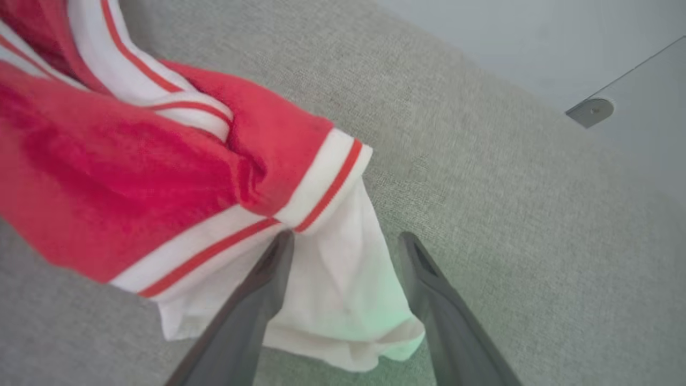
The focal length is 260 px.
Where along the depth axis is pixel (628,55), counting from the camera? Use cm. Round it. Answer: 25 cm
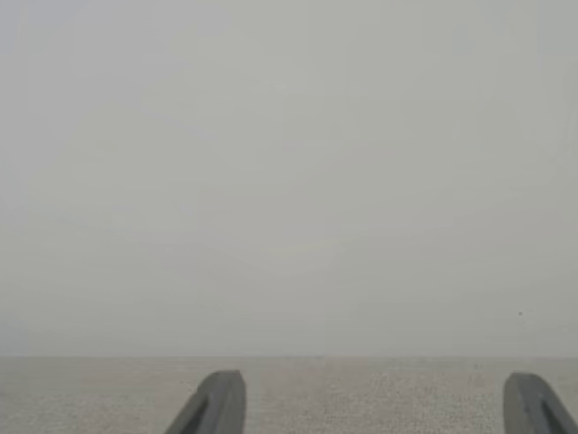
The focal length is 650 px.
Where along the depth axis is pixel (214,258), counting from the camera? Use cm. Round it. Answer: 62 cm
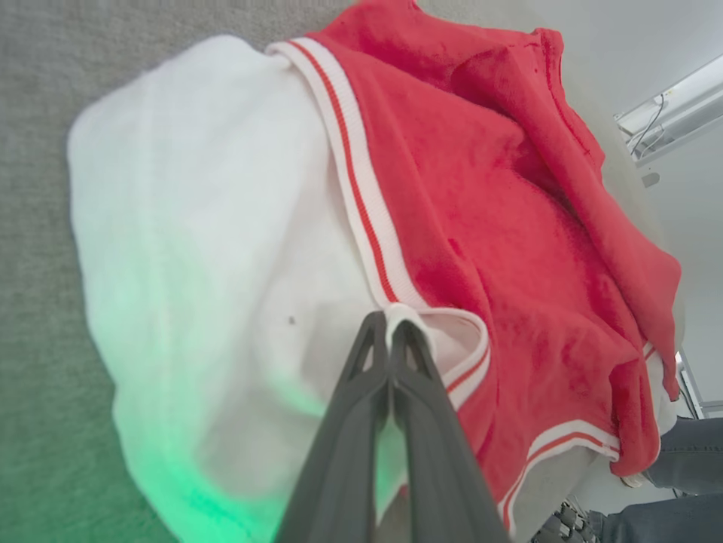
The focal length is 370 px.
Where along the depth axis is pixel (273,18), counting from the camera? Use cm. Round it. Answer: 15 cm
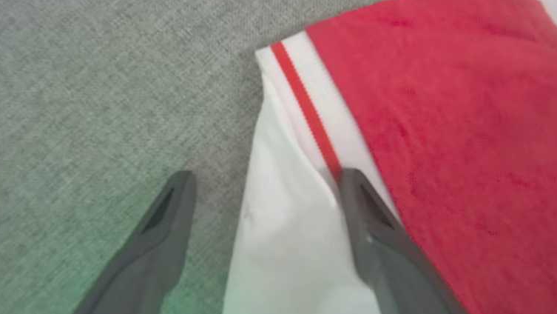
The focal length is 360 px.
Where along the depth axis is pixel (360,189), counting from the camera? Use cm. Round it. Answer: 10 cm
